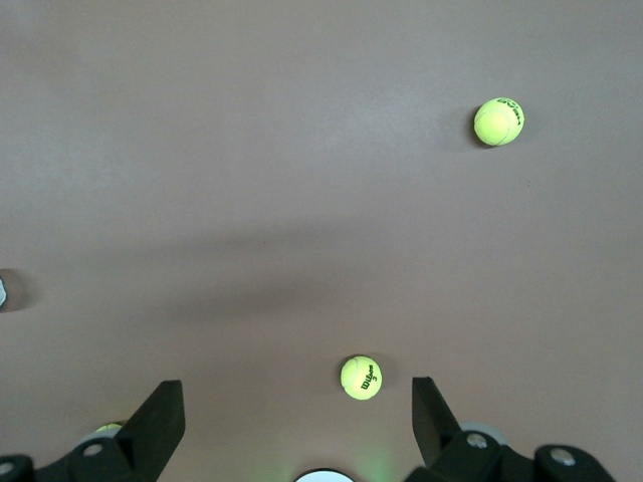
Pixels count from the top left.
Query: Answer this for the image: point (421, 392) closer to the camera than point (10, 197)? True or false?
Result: true
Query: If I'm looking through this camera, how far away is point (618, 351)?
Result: around 665 mm
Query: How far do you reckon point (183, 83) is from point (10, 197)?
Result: around 346 mm
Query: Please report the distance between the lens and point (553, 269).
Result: around 640 mm
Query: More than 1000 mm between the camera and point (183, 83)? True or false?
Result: false
